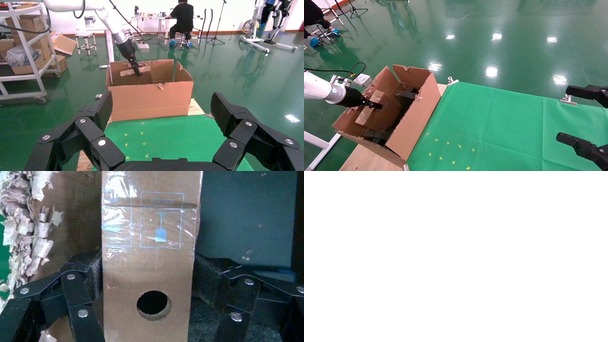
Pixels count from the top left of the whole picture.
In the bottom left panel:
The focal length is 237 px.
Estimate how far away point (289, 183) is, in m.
0.294
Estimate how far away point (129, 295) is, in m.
0.145
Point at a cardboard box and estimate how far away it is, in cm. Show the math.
Position in the image: (149, 216)
Edge pixels: (102, 246), (194, 248)
Size in the image = √((194 − 102)² + (248 − 246)²) = 92 px
Physical size ≈ 5.5 cm
Depth = focal length × physical size / size in the image = 237 × 5.5 / 92 = 14.2 cm
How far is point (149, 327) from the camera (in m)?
0.147
